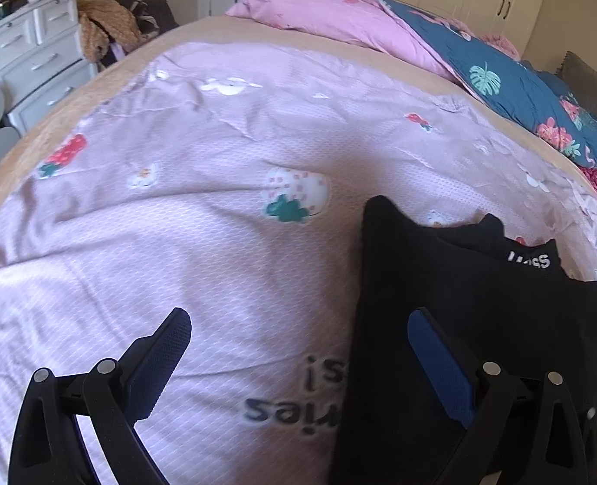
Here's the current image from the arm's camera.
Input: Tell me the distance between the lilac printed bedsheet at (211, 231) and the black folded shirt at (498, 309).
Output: About 25.8 centimetres apart.
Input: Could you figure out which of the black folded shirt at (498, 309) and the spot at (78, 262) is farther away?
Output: The black folded shirt at (498, 309).
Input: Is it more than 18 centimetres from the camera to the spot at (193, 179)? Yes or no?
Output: Yes
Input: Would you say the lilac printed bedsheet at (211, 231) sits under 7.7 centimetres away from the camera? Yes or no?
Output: No
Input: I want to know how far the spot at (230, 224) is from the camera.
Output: About 19.2 centimetres from the camera.
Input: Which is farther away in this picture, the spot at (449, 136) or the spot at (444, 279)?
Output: I think the spot at (449, 136).
